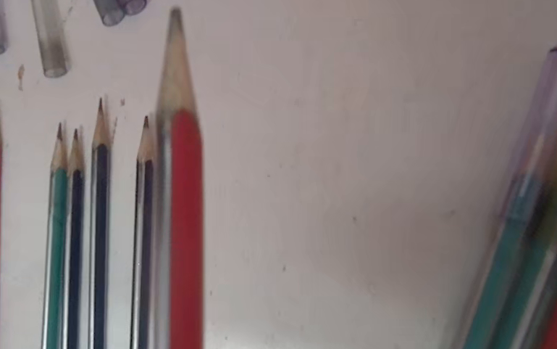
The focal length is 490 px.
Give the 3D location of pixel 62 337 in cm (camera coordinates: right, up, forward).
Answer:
(-9.4, -6.6, 19.4)

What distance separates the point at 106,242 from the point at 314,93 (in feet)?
0.330

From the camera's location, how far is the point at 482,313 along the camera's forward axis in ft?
0.538

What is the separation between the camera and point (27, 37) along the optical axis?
0.214 m

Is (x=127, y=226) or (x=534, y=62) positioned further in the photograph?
(x=127, y=226)

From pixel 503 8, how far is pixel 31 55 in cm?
18.6

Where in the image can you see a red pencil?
(185, 276)

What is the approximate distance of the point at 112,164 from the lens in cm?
19.8

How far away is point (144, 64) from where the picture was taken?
199 millimetres

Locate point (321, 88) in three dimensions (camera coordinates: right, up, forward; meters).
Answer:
(0.013, 0.028, 0.182)

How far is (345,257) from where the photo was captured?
0.573 ft

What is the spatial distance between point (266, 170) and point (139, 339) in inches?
3.24

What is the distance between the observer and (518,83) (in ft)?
0.553

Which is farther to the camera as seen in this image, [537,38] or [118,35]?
[118,35]

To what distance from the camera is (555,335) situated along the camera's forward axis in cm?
15.9

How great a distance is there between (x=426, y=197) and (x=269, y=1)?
8.6 cm

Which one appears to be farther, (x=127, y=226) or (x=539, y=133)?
(x=127, y=226)

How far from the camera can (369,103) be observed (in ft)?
0.583
